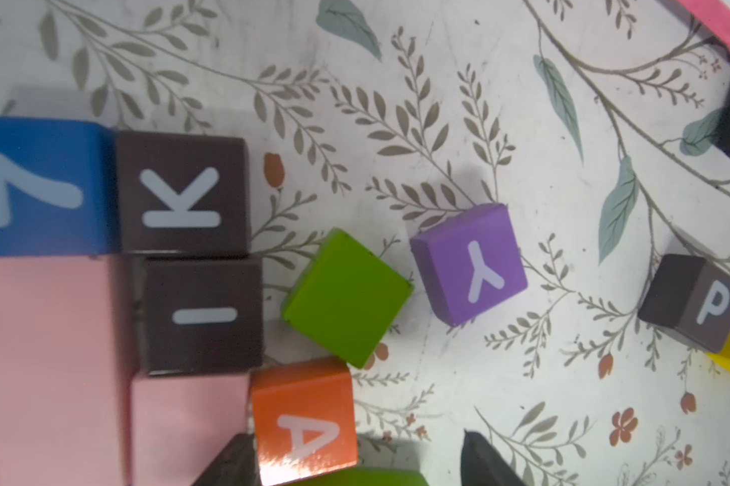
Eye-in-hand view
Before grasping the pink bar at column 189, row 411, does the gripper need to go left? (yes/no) yes
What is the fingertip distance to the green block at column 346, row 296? The fingertips are 4.1 centimeters from the green block at column 346, row 296.
